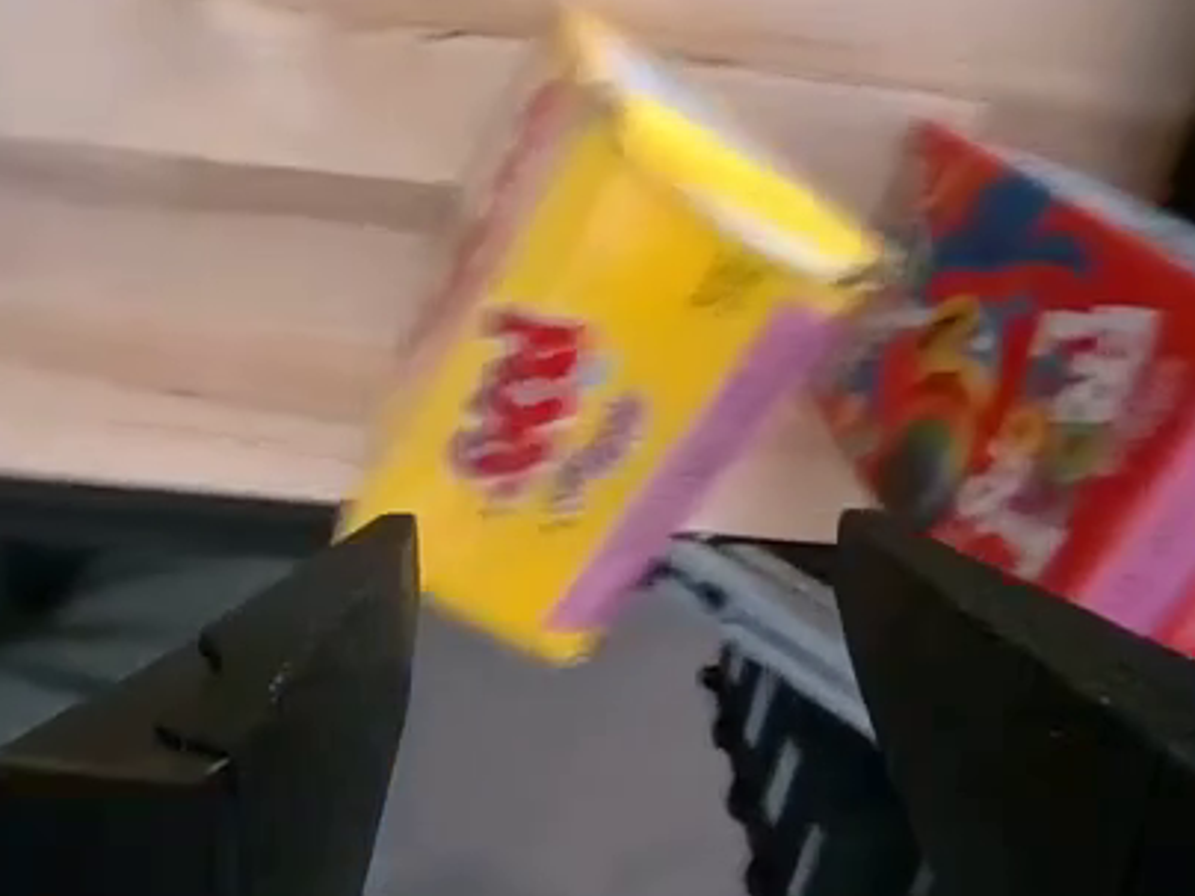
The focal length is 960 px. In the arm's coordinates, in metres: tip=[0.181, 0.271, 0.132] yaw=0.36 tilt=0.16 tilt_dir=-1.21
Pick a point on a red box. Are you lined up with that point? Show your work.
Red box: pixel (1152, 427)
Where the gripper would land: (635, 468)
Offset right in the picture ≈ 0.076 m
Offset up in the picture ≈ -0.003 m
Picture right, in the arm's axes = (cos(yaw), sin(yaw)) = (cos(0.36), sin(0.36)) = (0.936, 0.352)
Picture up, in the arm's axes = (-sin(yaw), cos(yaw)) = (-0.352, 0.936)
Move = offset right * picture right + offset up * picture up = 0.076 * (0.936, 0.352) + (-0.003) * (-0.352, 0.936) = (0.072, 0.024) m
Target = tip + move = (0.181, 0.271) + (0.072, 0.024) = (0.253, 0.295) m
Length of the move = sqrt(0.072^2 + 0.024^2) = 0.076 m
Lined up (within 0.02 m)? 0.076 >= 0.02, so no
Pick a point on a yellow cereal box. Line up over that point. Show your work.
Yellow cereal box: pixel (658, 279)
Where the gripper would land: (635, 468)
Offset right in the picture ≈ 0.001 m
Offset up in the picture ≈ 0.025 m
Picture right, in the arm's axes = (cos(yaw), sin(yaw)) = (cos(0.36), sin(0.36)) = (0.936, 0.352)
Picture up, in the arm's axes = (-sin(yaw), cos(yaw)) = (-0.352, 0.936)
Move = offset right * picture right + offset up * picture up = 0.001 * (0.936, 0.352) + 0.025 * (-0.352, 0.936) = (-0.008, 0.024) m
Target = tip + move = (0.181, 0.271) + (-0.008, 0.024) = (0.173, 0.295) m
Length of the move = sqrt((-0.008)^2 + 0.024^2) = 0.025 m
Lined up before moving (within 0.02 m)? 0.025 >= 0.02, so no
